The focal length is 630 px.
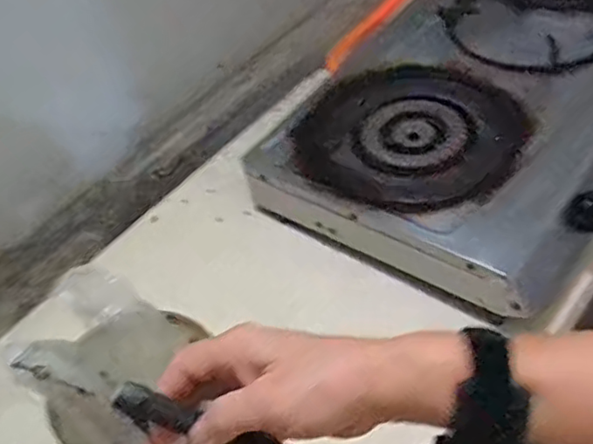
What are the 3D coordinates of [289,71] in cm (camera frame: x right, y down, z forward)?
(-0.6, -24.6, 113.1)

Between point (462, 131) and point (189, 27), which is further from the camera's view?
point (189, 27)

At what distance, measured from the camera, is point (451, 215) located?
656 mm

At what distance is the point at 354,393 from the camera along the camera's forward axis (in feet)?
0.93

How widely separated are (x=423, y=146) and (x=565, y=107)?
194 millimetres

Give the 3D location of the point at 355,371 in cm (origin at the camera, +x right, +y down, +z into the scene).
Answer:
(2.8, 7.1, 28.8)

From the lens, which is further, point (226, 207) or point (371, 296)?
point (226, 207)

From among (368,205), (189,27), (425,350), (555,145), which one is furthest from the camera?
(189,27)

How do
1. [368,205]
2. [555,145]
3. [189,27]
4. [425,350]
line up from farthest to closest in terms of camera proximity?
[189,27]
[555,145]
[368,205]
[425,350]

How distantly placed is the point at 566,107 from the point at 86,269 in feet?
2.01

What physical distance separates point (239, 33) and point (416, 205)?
531 millimetres

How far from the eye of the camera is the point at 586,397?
27.6 cm

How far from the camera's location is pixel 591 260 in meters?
0.71

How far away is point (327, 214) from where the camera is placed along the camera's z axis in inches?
28.30

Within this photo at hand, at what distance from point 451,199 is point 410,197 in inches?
1.74

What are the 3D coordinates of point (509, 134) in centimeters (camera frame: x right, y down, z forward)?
(25.4, -9.8, 75.1)

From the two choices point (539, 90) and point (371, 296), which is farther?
point (539, 90)

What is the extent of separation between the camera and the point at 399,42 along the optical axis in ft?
2.93

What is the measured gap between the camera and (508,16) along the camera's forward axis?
927 mm

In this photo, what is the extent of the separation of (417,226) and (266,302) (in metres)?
0.21

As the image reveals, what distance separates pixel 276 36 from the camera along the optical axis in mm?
1106

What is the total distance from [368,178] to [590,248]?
0.27 meters

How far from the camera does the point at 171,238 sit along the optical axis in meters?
0.81
